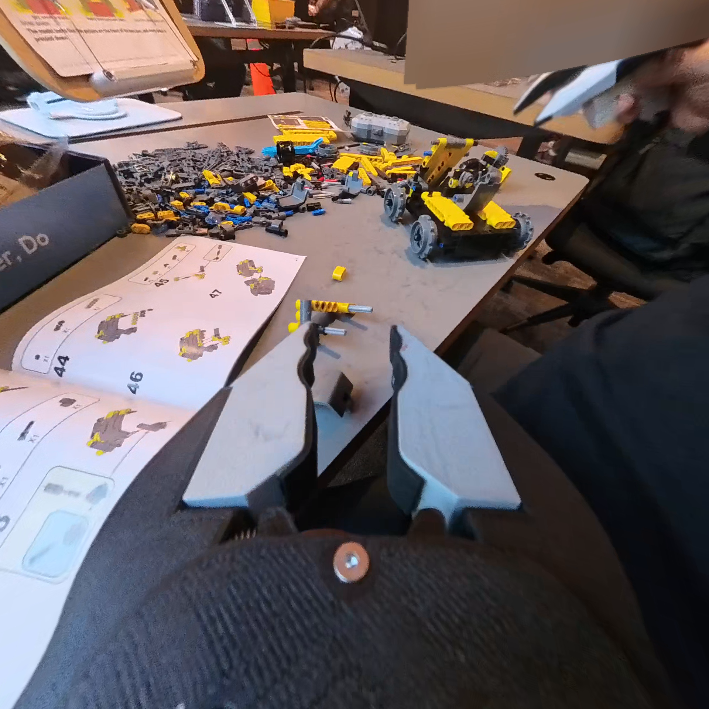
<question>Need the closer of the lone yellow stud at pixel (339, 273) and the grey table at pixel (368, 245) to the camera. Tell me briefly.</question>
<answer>The lone yellow stud.</answer>
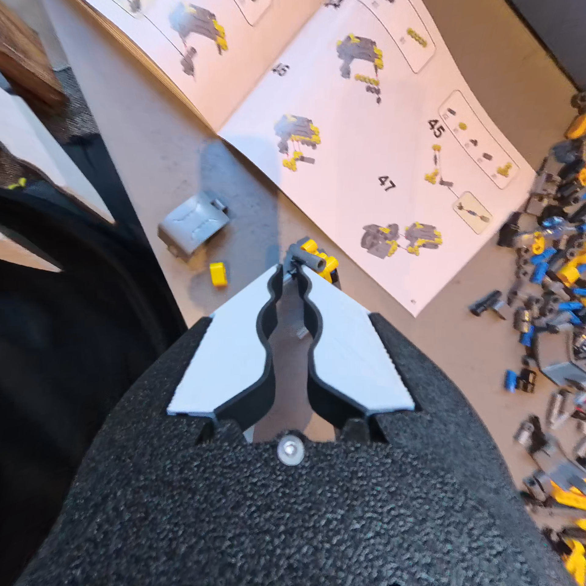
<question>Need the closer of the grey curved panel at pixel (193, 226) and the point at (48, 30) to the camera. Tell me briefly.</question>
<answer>The grey curved panel at pixel (193, 226).</answer>
